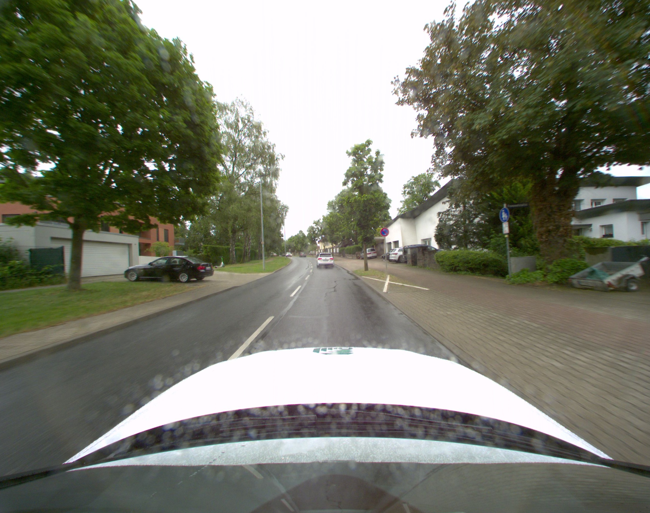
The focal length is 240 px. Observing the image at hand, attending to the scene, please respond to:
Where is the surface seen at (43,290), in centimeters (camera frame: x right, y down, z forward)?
(-1025, 125, 871)

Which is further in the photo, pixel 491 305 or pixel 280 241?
pixel 280 241

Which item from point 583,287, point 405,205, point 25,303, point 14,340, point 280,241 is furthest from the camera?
point 280,241

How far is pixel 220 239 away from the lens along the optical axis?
54716mm

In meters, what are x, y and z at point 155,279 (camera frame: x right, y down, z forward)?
(-9.77, 1.37, 13.69)

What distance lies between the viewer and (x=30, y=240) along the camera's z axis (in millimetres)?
12595

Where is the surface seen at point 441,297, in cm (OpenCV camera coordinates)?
(349, 130, 760)

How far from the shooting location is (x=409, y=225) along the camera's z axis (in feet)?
103

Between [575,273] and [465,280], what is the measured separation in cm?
346

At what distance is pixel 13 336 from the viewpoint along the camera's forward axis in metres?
4.51

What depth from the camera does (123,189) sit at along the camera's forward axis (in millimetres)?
8686

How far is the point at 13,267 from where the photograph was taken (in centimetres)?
1214

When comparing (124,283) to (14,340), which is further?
(124,283)

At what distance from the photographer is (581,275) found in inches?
327

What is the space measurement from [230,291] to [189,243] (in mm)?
49960

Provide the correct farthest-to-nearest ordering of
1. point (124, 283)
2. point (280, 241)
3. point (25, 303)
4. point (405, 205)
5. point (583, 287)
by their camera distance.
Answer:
point (280, 241) > point (405, 205) > point (124, 283) > point (583, 287) > point (25, 303)

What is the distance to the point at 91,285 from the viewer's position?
417 inches

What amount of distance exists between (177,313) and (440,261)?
14535mm

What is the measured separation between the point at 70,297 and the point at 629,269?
1761 centimetres

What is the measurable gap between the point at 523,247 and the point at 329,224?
31.7 meters

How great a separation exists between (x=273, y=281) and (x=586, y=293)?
12.2m

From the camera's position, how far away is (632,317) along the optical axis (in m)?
4.53

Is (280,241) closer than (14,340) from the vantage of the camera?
No
